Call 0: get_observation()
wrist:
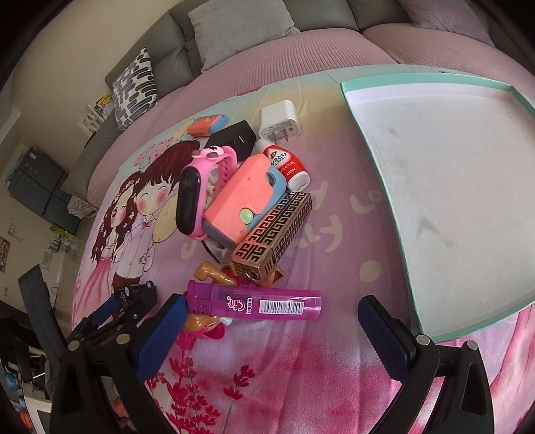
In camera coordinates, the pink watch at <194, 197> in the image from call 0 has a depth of 4.5 inches.
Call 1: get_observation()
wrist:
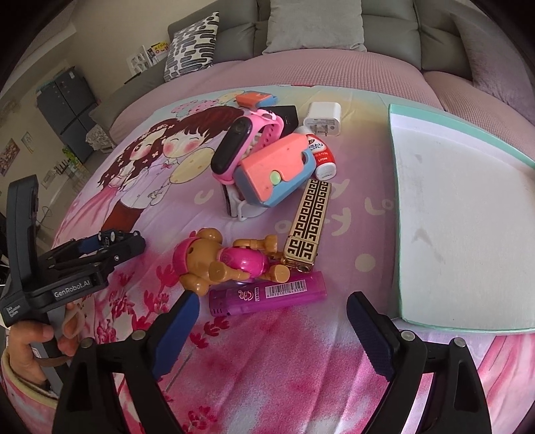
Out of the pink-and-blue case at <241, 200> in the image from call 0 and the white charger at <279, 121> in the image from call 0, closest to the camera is the pink-and-blue case.
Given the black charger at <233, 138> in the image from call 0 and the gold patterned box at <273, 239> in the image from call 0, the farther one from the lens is the black charger.
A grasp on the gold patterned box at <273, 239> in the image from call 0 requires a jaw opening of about 0.9 inches.
